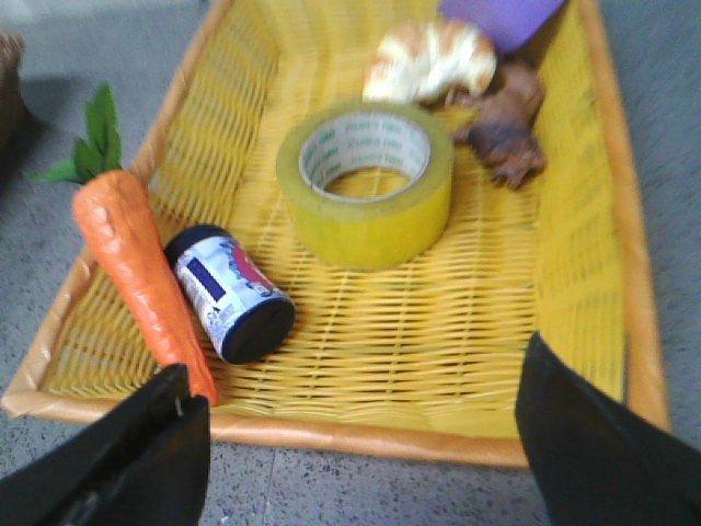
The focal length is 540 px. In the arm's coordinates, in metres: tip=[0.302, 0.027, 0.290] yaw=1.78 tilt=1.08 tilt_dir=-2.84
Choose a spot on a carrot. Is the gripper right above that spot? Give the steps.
Carrot: pixel (113, 214)
Spot straight below the gripper: below the picture
Gap right in the picture ≈ -0.143 m
Gap up in the picture ≈ 0.151 m
Picture right, in the arm's axes = (cos(yaw), sin(yaw)) = (cos(1.78), sin(1.78)) = (-0.208, 0.978)
Picture up, in the arm's axes = (-sin(yaw), cos(yaw)) = (-0.978, -0.208)
Move = gap right × picture right + gap up × picture up = -0.143 × (-0.208, 0.978) + 0.151 × (-0.978, -0.208) = (-0.118, -0.171) m
Target = tip + move = (0.302, 0.027) + (-0.118, -0.171) = (0.184, -0.144) m
Distance to move = √((-0.118)² + (-0.171)²) = 0.208 m
Lined up (within 0.02 m)? 0.208 ≥ 0.02, so no
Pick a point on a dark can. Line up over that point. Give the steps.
Dark can: pixel (246, 315)
Spot straight below the gripper: below the picture
Gap right in the picture ≈ -0.077 m
Gap up in the picture ≈ 0.103 m
Picture right, in the arm's axes = (cos(yaw), sin(yaw)) = (cos(1.78), sin(1.78)) = (-0.208, 0.978)
Picture up, in the arm's axes = (-sin(yaw), cos(yaw)) = (-0.978, -0.208)
Move = gap right × picture right + gap up × picture up = -0.077 × (-0.208, 0.978) + 0.103 × (-0.978, -0.208) = (-0.085, -0.097) m
Target = tip + move = (0.302, 0.027) + (-0.085, -0.097) = (0.217, -0.070) m
Distance to move = √((-0.085)² + (-0.097)²) = 0.129 m
Already lined up (within 0.02 m)? 0.129 ≥ 0.02, so no
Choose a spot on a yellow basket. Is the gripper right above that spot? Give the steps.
Yellow basket: pixel (398, 364)
Spot straight below the gripper: below the picture
Gap right in the picture ≈ -0.006 m
Gap up in the picture ≈ 0.094 m
Picture right, in the arm's axes = (cos(yaw), sin(yaw)) = (cos(1.78), sin(1.78)) = (-0.208, 0.978)
Picture up, in the arm's axes = (-sin(yaw), cos(yaw)) = (-0.978, -0.208)
Move = gap right × picture right + gap up × picture up = -0.006 × (-0.208, 0.978) + 0.094 × (-0.978, -0.208) = (-0.091, -0.025) m
Target = tip + move = (0.302, 0.027) + (-0.091, -0.025) = (0.211, 0.002) m
Distance to move = √((-0.091)² + (-0.025)²) = 0.094 m
Lined up (within 0.02 m)? 0.094 ≥ 0.02, so no
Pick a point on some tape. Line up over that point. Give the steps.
Tape: pixel (354, 232)
Spot straight below the gripper: below the picture
Gap right in the picture ≈ -0.022 m
Gap up in the picture ≈ 0.158 m
Picture right, in the arm's axes = (cos(yaw), sin(yaw)) = (cos(1.78), sin(1.78)) = (-0.208, 0.978)
Picture up, in the arm's axes = (-sin(yaw), cos(yaw)) = (-0.978, -0.208)
Move = gap right × picture right + gap up × picture up = -0.022 × (-0.208, 0.978) + 0.158 × (-0.978, -0.208) = (-0.150, -0.054) m
Target = tip + move = (0.302, 0.027) + (-0.150, -0.054) = (0.152, -0.027) m
Distance to move = √((-0.150)² + (-0.054)²) = 0.159 m
Already lined up (within 0.02 m)? 0.159 ≥ 0.02, so no
